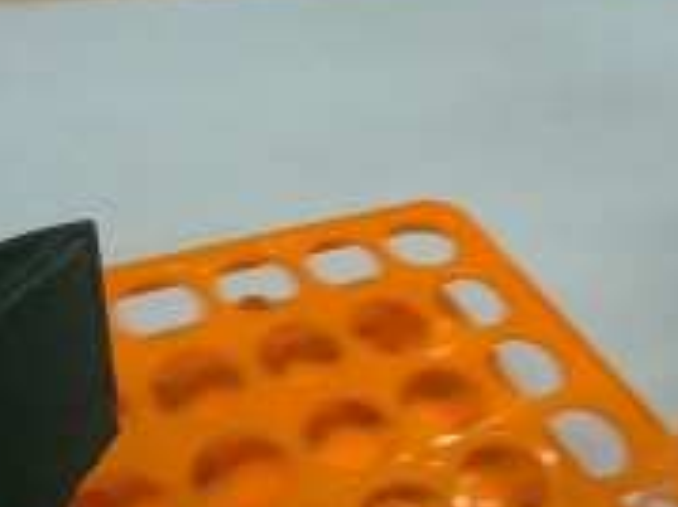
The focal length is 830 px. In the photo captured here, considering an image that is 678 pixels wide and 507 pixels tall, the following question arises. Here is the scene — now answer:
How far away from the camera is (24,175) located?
0.288 meters

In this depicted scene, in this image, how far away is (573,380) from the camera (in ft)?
0.597

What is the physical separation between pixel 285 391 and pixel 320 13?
28.5cm

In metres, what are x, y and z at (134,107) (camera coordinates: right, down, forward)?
(-0.078, -0.057, 0.327)

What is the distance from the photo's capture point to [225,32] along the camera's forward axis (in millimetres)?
385

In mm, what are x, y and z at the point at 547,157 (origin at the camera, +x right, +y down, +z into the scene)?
(89, -41, 343)

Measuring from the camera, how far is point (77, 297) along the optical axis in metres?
0.083

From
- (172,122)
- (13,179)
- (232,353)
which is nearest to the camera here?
(232,353)

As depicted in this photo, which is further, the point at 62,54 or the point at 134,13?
the point at 134,13

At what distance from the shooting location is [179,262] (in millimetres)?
194

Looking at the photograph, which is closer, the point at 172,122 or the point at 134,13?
the point at 172,122

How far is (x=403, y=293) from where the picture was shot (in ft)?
0.646

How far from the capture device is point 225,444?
0.529 ft

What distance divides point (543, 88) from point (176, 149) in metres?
0.182

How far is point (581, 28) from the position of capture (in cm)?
45.1

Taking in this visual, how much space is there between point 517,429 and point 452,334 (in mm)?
28

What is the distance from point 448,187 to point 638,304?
85 mm

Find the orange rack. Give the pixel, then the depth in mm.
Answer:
(354, 433), 168 mm
